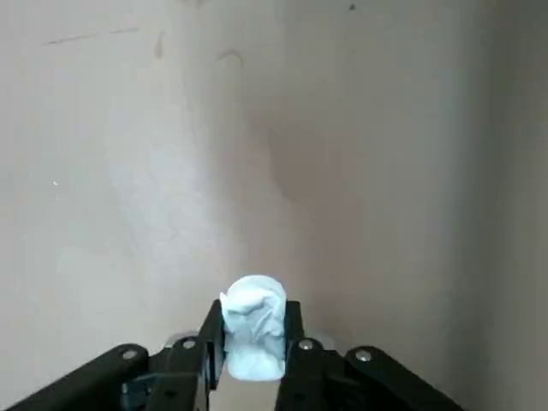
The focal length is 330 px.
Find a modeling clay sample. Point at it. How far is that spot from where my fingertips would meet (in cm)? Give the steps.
Where the fingertips would meet: at (257, 318), depth ≈ 15.6 cm
Modeling clay sample: at (253, 300), depth ≈ 14.1 cm
Forward = object depth − fingertip depth = 14.1 − 15.6 = -1.5 cm
Right of the fingertips ≈ -0.1 cm
Down from the fingertips ≈ -1.2 cm
Straight-line distance = √(forward² + right² + down²) = √((-1.5)² + (-0.1)² + (-1.2)²) = 1.9 cm
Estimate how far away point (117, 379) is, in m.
0.094
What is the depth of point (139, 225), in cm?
24.6
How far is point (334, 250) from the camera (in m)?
0.250
